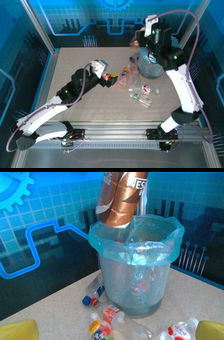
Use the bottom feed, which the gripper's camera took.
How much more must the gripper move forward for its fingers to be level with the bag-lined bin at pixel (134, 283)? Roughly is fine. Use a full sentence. Along the gripper's pointing direction, the bag-lined bin at pixel (134, 283) lies ahead of the fingertips by 32 cm.
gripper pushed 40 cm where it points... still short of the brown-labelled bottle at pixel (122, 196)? no
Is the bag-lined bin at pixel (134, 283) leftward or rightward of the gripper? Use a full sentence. Relative to the gripper, the bag-lined bin at pixel (134, 283) is on the right.
